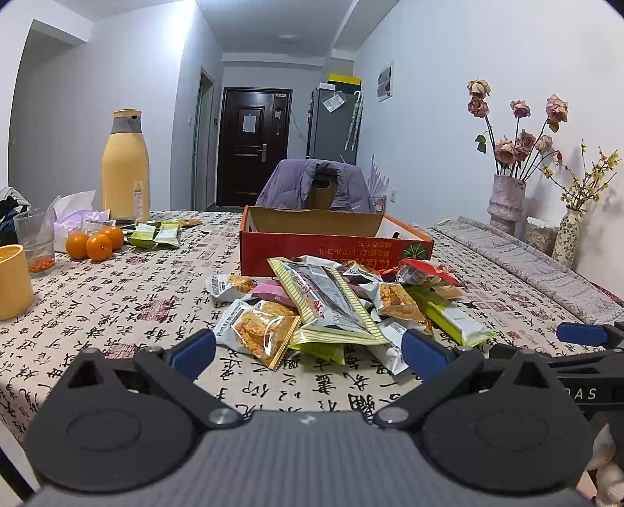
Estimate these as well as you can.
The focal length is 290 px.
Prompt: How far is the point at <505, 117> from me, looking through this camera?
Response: 91.4cm

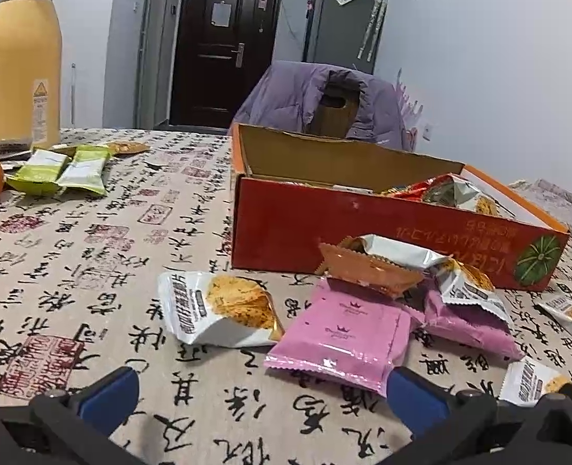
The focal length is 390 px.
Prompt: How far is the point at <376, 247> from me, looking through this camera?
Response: 25.4cm

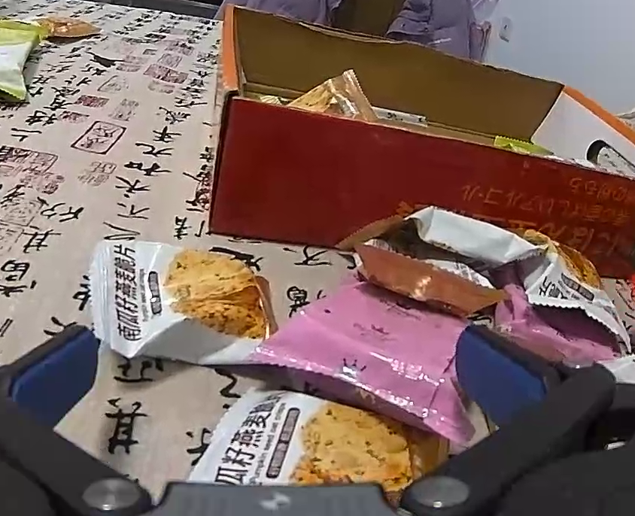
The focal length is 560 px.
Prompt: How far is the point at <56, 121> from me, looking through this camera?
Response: 32.6cm

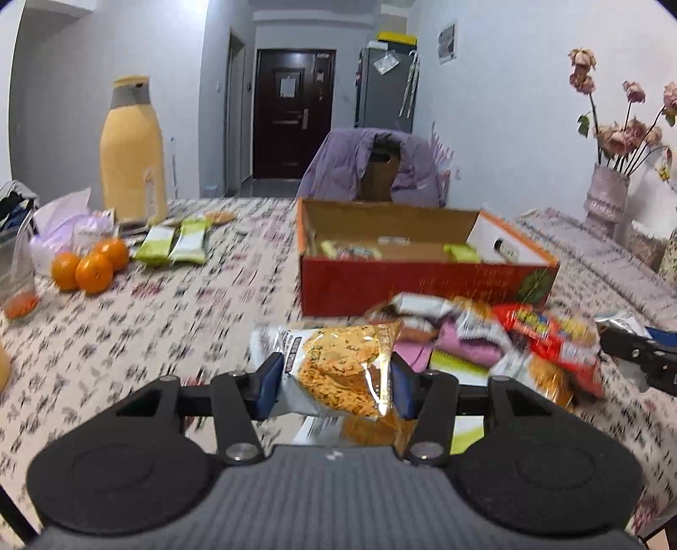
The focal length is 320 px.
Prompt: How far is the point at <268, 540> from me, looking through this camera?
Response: 3.5cm

